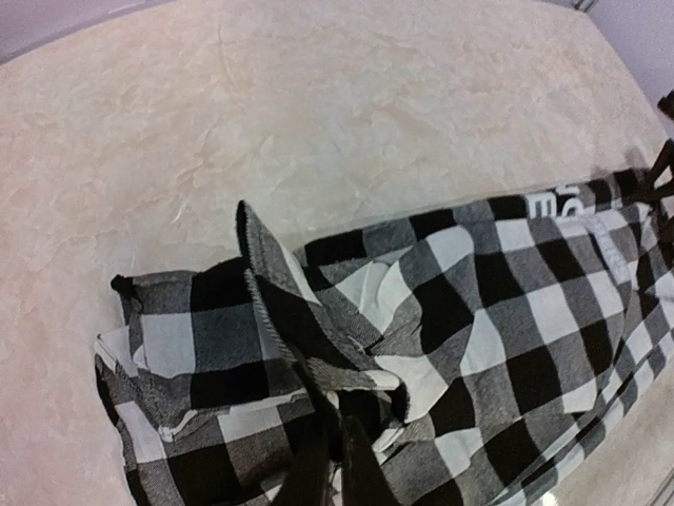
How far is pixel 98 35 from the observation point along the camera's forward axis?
26.3 centimetres

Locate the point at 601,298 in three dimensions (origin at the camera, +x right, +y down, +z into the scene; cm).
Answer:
(21.5, 4.1, 23.1)

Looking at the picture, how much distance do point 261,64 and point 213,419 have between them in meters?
0.278

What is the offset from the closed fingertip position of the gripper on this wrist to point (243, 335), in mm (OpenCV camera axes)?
(-52, -2, 103)

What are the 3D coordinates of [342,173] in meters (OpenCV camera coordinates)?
(0.006, -0.055, 0.264)

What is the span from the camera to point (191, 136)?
0.250 m

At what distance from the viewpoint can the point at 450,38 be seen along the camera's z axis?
0.341 m

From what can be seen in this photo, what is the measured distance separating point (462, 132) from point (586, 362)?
0.221m

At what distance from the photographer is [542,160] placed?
31.4 centimetres

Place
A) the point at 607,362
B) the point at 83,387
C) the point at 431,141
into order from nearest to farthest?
the point at 83,387 < the point at 607,362 < the point at 431,141

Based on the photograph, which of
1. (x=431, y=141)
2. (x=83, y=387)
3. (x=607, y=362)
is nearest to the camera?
(x=83, y=387)

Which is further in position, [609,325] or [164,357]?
[609,325]

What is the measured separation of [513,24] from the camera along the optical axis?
386 millimetres

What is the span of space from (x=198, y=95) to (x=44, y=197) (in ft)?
0.492

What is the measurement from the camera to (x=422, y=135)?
29.0 centimetres

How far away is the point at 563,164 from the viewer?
0.320 meters

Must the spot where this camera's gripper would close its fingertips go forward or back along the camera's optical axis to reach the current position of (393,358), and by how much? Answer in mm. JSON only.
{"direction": "forward", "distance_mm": 106}

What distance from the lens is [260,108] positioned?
268 mm

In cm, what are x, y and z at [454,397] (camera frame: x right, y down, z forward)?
(7.7, 9.6, 20.6)

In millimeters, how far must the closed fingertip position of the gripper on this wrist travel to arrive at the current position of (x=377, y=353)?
108

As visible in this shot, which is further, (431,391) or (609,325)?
(609,325)

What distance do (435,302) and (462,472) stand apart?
0.117m

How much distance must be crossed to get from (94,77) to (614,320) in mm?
492

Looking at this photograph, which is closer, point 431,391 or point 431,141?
point 431,391

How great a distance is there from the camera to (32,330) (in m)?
0.187

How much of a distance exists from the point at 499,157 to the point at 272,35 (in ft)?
0.792

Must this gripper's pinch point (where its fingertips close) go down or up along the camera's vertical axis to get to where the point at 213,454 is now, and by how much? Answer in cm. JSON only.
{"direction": "down", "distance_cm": 7.3}
